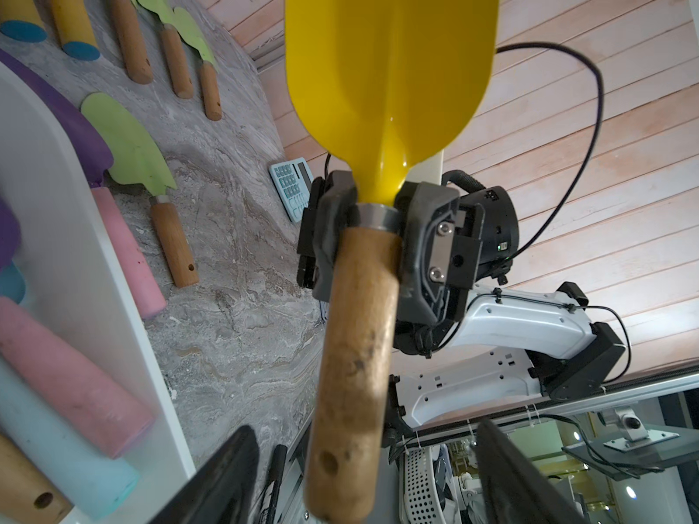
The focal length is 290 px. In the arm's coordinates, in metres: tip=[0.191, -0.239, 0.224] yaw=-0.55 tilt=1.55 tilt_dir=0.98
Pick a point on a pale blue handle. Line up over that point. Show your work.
Pale blue handle: pixel (96, 481)
Spot straight below the gripper: left of the picture
Offset right in the picture ≈ 0.012 m
Offset up in the picture ≈ 0.024 m
Picture right, in the arm's axes = (cos(yaw), sin(yaw)) = (cos(-0.55), sin(-0.55)) = (0.853, -0.523)
Picture up, in the arm's axes = (-sin(yaw), cos(yaw)) = (0.523, 0.853)
Move = offset right · picture right + offset up · picture up = 0.012 · (0.853, -0.523) + 0.024 · (0.523, 0.853) = (0.023, 0.014) m
Goal = tip + move = (0.191, -0.239) + (0.023, 0.014) = (0.214, -0.225) m
Distance to move = √(0.023² + 0.014²) = 0.027 m
Lined up before the move (within 0.02 m)? 0.027 ≥ 0.02, so no
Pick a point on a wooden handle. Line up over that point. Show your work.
Wooden handle: pixel (346, 432)
Spot straight below the gripper: left of the picture
Offset right in the picture ≈ -0.016 m (as if seen from straight overhead; perspective puts the point's pixel right of the landing spot)
Offset up in the picture ≈ -0.010 m
Picture right, in the arm's axes = (cos(yaw), sin(yaw)) = (cos(-0.55), sin(-0.55)) = (0.853, -0.523)
Picture up, in the arm's axes = (-sin(yaw), cos(yaw)) = (0.523, 0.853)
Move = offset right · picture right + offset up · picture up = -0.016 · (0.853, -0.523) + (-0.010) · (0.523, 0.853) = (-0.019, 0.000) m
Goal = tip + move = (0.191, -0.239) + (-0.019, 0.000) = (0.172, -0.239) m
Distance to move = √((-0.019)² + 0.000²) = 0.019 m
Lined up before the move (within 0.02 m)? 0.019 < 0.02, so yes
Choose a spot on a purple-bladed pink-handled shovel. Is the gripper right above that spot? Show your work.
Purple-bladed pink-handled shovel: pixel (93, 151)
Spot straight below the gripper: left of the picture
Offset right in the picture ≈ -0.137 m (as if seen from straight overhead; perspective puts the point's pixel right of the landing spot)
Offset up in the picture ≈ 0.191 m
Picture right, in the arm's axes = (cos(yaw), sin(yaw)) = (cos(-0.55), sin(-0.55)) = (0.853, -0.523)
Picture up, in the arm's axes = (-sin(yaw), cos(yaw)) = (0.523, 0.853)
Move = offset right · picture right + offset up · picture up = -0.137 · (0.853, -0.523) + 0.191 · (0.523, 0.853) = (-0.017, 0.235) m
Goal = tip + move = (0.191, -0.239) + (-0.017, 0.235) = (0.174, -0.004) m
Distance to move = √((-0.017)² + 0.235²) = 0.236 m
Lined up (within 0.02 m)? 0.236 ≥ 0.02, so no
